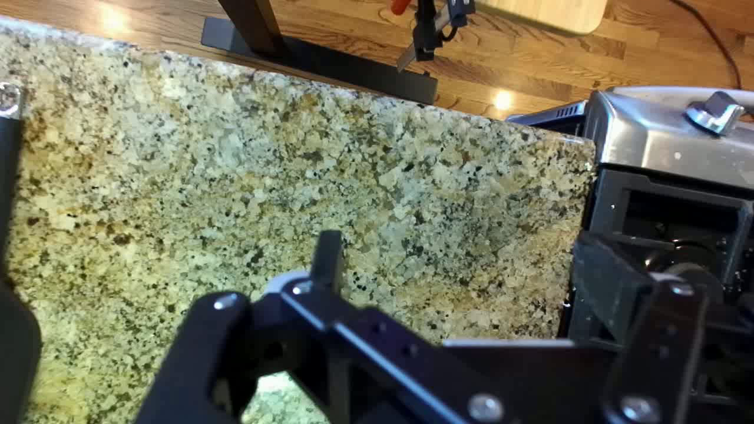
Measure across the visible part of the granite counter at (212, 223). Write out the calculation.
Real span: about 56.7 cm
Endpoints: (12, 223), (579, 223)
Span in the image = 579 - 12 = 567 px
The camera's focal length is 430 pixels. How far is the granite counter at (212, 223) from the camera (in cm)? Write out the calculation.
Depth = focal length * real span / span in the image = 430 * 56.7 / 567 = 43.0 cm
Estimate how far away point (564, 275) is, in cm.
47.8
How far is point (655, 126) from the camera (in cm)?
50.1
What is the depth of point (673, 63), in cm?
153.1
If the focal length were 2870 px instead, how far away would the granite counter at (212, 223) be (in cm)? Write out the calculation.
Depth = focal length * real span / span in the image = 2870 * 56.7 / 567 = 287.0 cm
